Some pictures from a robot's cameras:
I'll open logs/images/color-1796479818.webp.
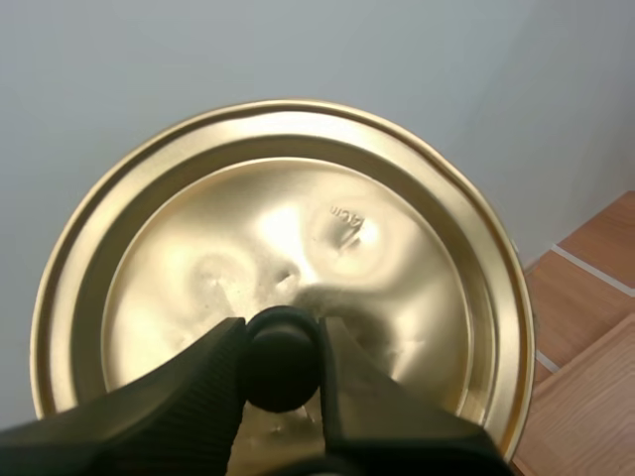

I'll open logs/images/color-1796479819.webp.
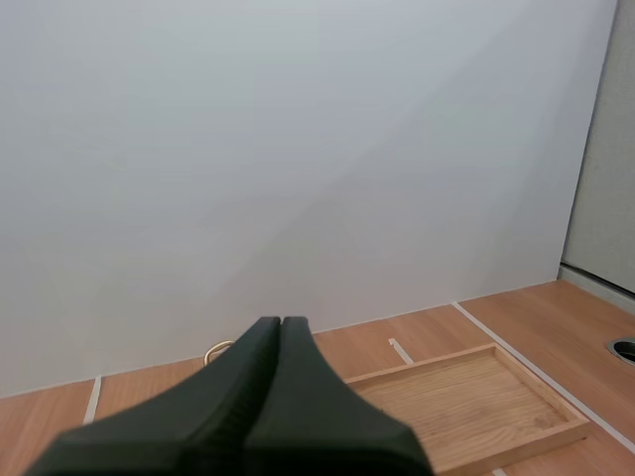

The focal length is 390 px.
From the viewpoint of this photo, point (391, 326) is 675 mm away.
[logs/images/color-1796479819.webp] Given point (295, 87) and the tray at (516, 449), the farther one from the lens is point (295, 87).
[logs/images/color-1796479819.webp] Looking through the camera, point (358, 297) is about 670 mm away.
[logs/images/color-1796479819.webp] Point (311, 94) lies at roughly 517 mm from the camera.
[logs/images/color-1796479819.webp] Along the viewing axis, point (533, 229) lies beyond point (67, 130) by 294 mm.
